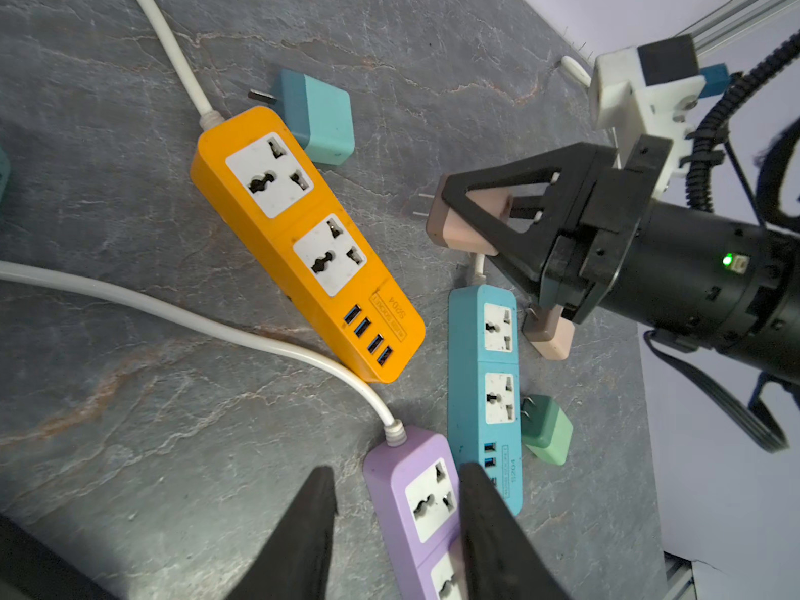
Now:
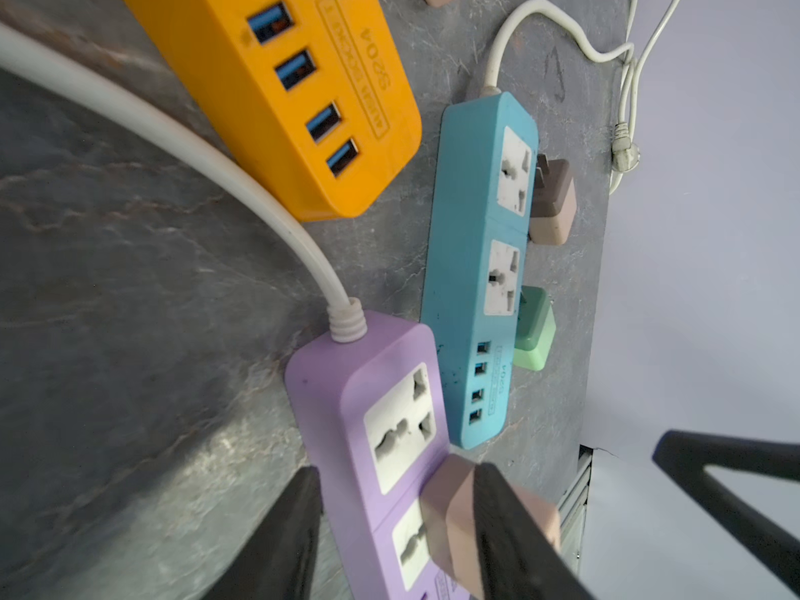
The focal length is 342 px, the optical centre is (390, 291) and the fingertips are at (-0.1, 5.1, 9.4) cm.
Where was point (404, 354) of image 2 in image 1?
[428, 452]
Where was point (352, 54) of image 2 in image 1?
[385, 310]
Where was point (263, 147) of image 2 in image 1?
[349, 356]
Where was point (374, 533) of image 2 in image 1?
[417, 568]
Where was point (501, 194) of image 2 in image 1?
[488, 343]
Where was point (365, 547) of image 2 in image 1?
[415, 583]
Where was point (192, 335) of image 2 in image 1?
[319, 445]
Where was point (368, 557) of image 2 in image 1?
[415, 586]
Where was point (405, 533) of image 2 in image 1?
[441, 575]
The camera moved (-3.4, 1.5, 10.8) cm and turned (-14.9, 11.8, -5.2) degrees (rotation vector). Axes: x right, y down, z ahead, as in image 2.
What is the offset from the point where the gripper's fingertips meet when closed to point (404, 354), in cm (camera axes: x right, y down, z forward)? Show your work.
Match in image 1: (428, 452)
Lens distortion: small
Without the rotation = (428, 452) rotated by (14.9, -11.8, 5.2) degrees = (347, 353)
Disparity in x = 347 - 404 = -57 px
Pixels from centre = 347 - 390 = -43 px
Depth = (focal length × move right - pixels from centre × move ahead) / disparity = (342 × (-3.4) - (-43) × 10.8) / (-57) = (-1162.8 - (-464.4)) / (-57) = -698.4 / (-57) = 12.3 cm
Right of the camera = (x - centre x) × depth / focal length = (404 - 390) × 12.3 / 342 = 0.5 cm
Down from the camera = (y - centre y) × depth / focal length = (354 - 291) × 12.3 / 342 = 2.3 cm
From the fingertips = (right, down, depth) - fingertips = (0.5, 2.3, 12.3) - (-0.1, 5.1, 9.4) = (0.6, -2.8, 2.9) cm
Between the fingers? no
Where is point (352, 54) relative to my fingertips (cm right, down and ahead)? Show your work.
Match in image 1: (385, 310)
Lens distortion: small, but non-square pixels can throw off triangulation
Estimated depth ≈ 9.2 cm
Right of the camera ≈ -1.0 cm
Down from the camera ≈ -6.0 cm
From the fingertips = (right, down, depth) - fingertips = (-1.0, -6.0, 9.2) - (-0.1, 5.1, 9.4) = (-0.9, -11.1, -0.2) cm
Between the fingers? no
